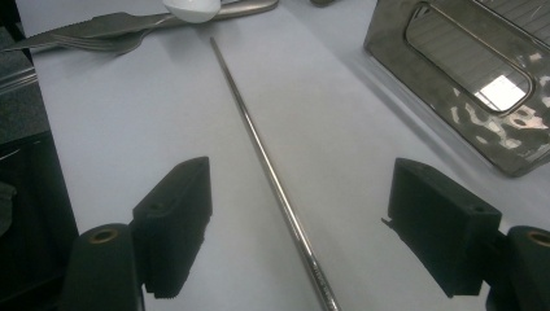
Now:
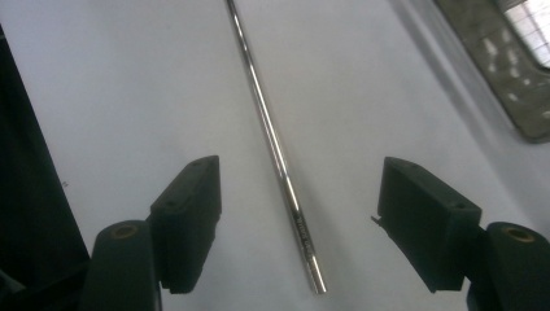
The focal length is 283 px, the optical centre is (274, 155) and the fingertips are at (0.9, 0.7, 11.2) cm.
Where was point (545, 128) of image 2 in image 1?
[519, 164]
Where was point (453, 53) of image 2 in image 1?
[422, 113]
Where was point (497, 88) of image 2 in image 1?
[466, 135]
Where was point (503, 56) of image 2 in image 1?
[463, 109]
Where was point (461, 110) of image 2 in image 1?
[442, 156]
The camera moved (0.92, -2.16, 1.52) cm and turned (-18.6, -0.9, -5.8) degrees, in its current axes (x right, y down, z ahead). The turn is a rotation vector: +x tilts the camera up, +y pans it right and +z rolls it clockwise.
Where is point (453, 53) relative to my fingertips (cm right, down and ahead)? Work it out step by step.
Match in image 1: (422, 113)
Lens distortion: small
With the camera's turn undone = (422, 113) rotated by (18.6, 0.9, 5.8) degrees = (452, 28)
Parallax in y = 28 - 53 = -25 px
Pixels from centre = 28 - 155 = -127 px
Depth = (focal length × move down - pixels from centre × move ahead) / parallax = (283 × (-2.16) - (-127) × 1.52) / (-25) = (-611.28 - (-193.04)) / (-25) = -418.24 / (-25) = 16.7 cm
Right of the camera ≈ 10.7 cm
Down from the camera ≈ -6.1 cm
From the fingertips = (right, down, depth) - fingertips = (10.7, -6.1, 16.7) - (0.9, 0.7, 11.2) = (9.8, -6.8, 5.5) cm
Would the fingertips close on that exact spot? no
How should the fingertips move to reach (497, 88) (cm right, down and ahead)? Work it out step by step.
Match in image 1: (466, 135)
Lens distortion: small
With the camera's turn undone = (466, 135) rotated by (18.6, 0.9, 5.8) degrees = (492, 59)
Parallax in y = 59 - 88 = -29 px
Pixels from centre = 59 - 155 = -96 px
Depth = (focal length × move down - pixels from centre × move ahead) / parallax = (283 × (-2.16) - (-96) × 1.52) / (-29) = (-611.28 - (-145.92)) / (-29) = -465.36 / (-29) = 16.0 cm
Right of the camera = (x - centre x) × depth / focal length = (497 - 274) × 16.0 / 283 = 12.6 cm
Down from the camera = (y - centre y) × depth / focal length = (88 - 155) × 16.0 / 283 = -3.8 cm
From the fingertips = (right, down, depth) - fingertips = (12.6, -3.8, 16.0) - (0.9, 0.7, 11.2) = (11.7, -4.5, 4.8) cm
Would the fingertips close on that exact spot? no
